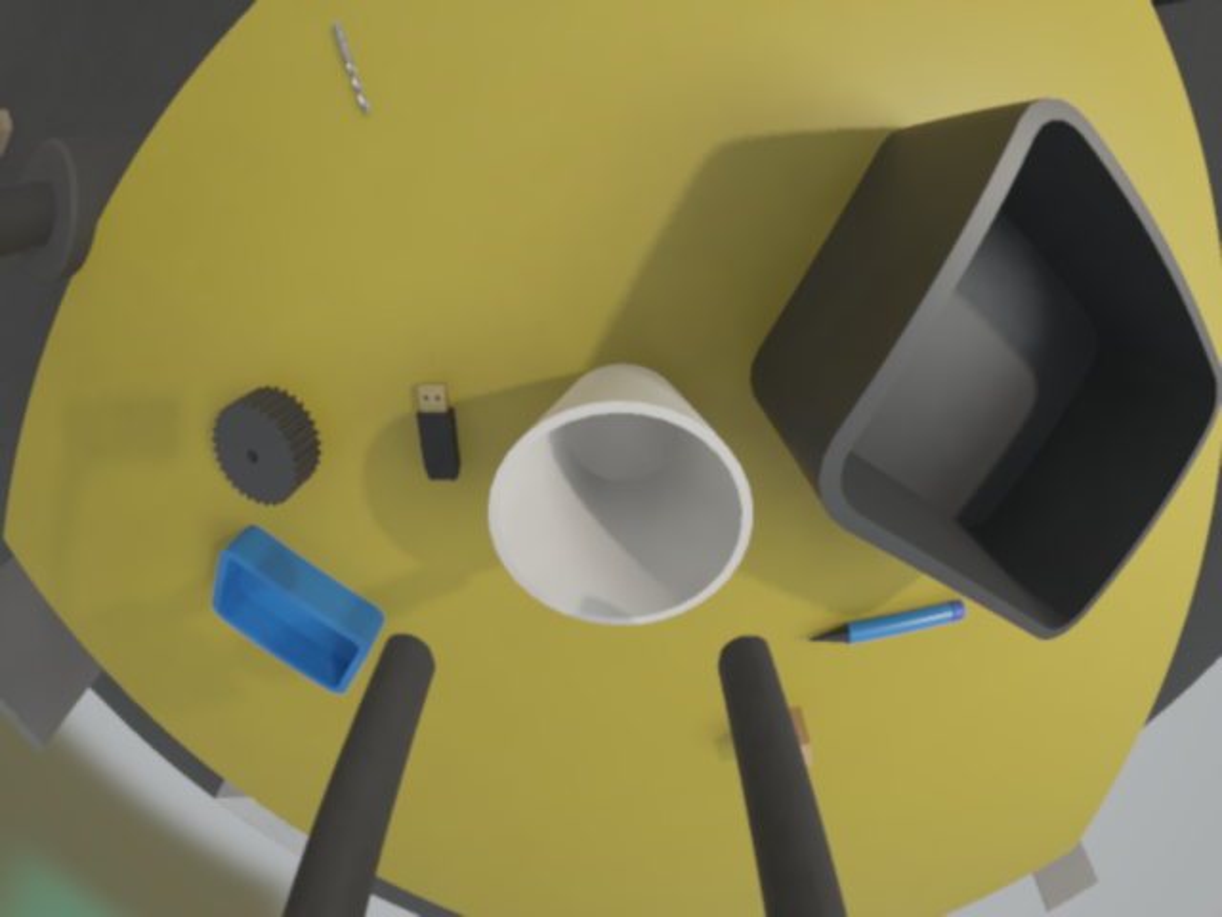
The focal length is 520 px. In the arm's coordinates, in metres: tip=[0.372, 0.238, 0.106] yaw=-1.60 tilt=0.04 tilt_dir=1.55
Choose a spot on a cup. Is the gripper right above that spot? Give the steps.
Cup: at (621, 503)
Spot straight below the gripper: (595, 470)
Gap right in the image ≈ 0.012 m
Gap up in the image ≈ -0.008 m
Image right, in the arm's axes = (cos(yaw), sin(yaw)) = (cos(-1.60), sin(-1.60)) = (-0.029, -1.000)
Image up, in the arm's axes = (-sin(yaw), cos(yaw)) = (1.000, -0.029)
Move = gap right × image right + gap up × image up = 0.012 × (-0.029, -1.000) + (-0.008) × (1.000, -0.029) = (-0.008, -0.012) m
Target = tip + move = (0.372, 0.238) + (-0.008, -0.012) = (0.364, 0.226) m
Length of the move = √((-0.008)² + (-0.012)²) = 0.014 m
Lined up (within 0.02 m)? 0.014 < 0.02, so yes
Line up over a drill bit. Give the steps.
Drill bit: at (350, 65)
Spot straight below the gripper: (595, 470)
Gap right in the image ≈ -0.096 m
Gap up in the image ≈ 0.181 m
Image right, in the arm's axes = (cos(yaw), sin(yaw)) = (cos(-1.60), sin(-1.60)) = (-0.029, -1.000)
Image up, in the arm's axes = (-sin(yaw), cos(yaw)) = (1.000, -0.029)
Move = gap right × image right + gap up × image up = -0.096 × (-0.029, -1.000) + 0.181 × (1.000, -0.029) = (0.184, 0.091) m
Target = tip + move = (0.372, 0.238) + (0.184, 0.091) = (0.556, 0.329) m
Length of the move = √(0.184² + 0.091²) = 0.205 m
Lined up before the move (within 0.02 m)? 0.205 ≥ 0.02, so no
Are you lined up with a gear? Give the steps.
Gear: at (266, 446)
Spot straight below the gripper: (595, 470)
Gap right in the image ≈ -0.150 m
Gap up in the image ≈ 0.022 m
Image right, in the arm's axes = (cos(yaw), sin(yaw)) = (cos(-1.60), sin(-1.60)) = (-0.029, -1.000)
Image up, in the arm's axes = (-sin(yaw), cos(yaw)) = (1.000, -0.029)
Move = gap right × image right + gap up × image up = -0.150 × (-0.029, -1.000) + 0.022 × (1.000, -0.029) = (0.026, 0.149) m
Target = tip + move = (0.372, 0.238) + (0.026, 0.149) = (0.398, 0.387) m
Length of the move = √(0.026² + 0.149²) = 0.151 m
Lined up (within 0.02 m)? 0.151 ≥ 0.02, so no
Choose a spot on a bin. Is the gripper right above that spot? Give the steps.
Bin: at (1009, 367)
Spot straight below the gripper: (595, 470)
Gap right in the image ≈ 0.199 m
Gap up in the image ≈ 0.054 m
Image right, in the arm's axes = (cos(yaw), sin(yaw)) = (cos(-1.60), sin(-1.60)) = (-0.029, -1.000)
Image up, in the arm's axes = (-sin(yaw), cos(yaw)) = (1.000, -0.029)
Move = gap right × image right + gap up × image up = 0.199 × (-0.029, -1.000) + 0.054 × (1.000, -0.029) = (0.048, -0.201) m
Target = tip + move = (0.372, 0.238) + (0.048, -0.201) = (0.420, 0.037) m
Length of the move = √(0.048² + (-0.201)²) = 0.207 m
Lined up (within 0.02 m)? 0.207 ≥ 0.02, so no
